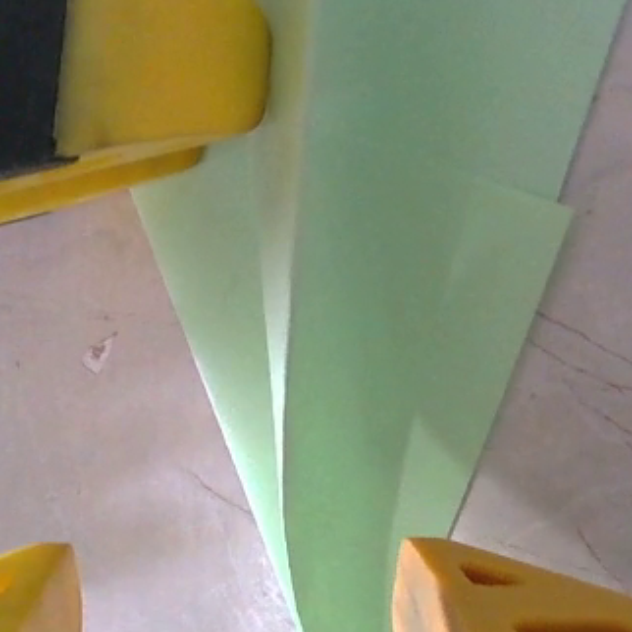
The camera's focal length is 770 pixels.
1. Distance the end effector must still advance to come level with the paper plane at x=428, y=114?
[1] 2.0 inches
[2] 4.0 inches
1
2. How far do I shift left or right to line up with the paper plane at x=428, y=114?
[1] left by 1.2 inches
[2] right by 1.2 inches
2
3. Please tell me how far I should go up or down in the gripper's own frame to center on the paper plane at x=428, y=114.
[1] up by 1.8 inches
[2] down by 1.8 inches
1
